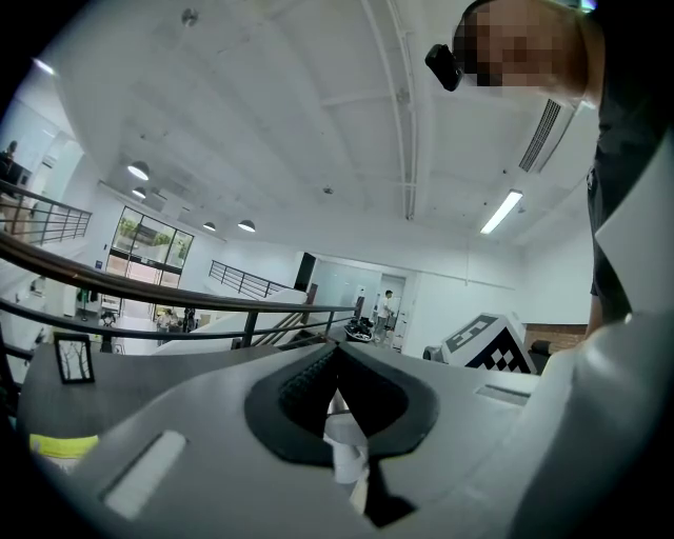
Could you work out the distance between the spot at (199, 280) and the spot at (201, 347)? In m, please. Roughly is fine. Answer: Approx. 5.4 meters.
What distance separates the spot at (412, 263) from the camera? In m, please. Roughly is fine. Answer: Approx. 3.4 meters.
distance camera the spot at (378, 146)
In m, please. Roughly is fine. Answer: Approx. 2.2 meters.
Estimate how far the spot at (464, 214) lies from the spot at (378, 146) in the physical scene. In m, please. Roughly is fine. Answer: Approx. 2.3 meters.
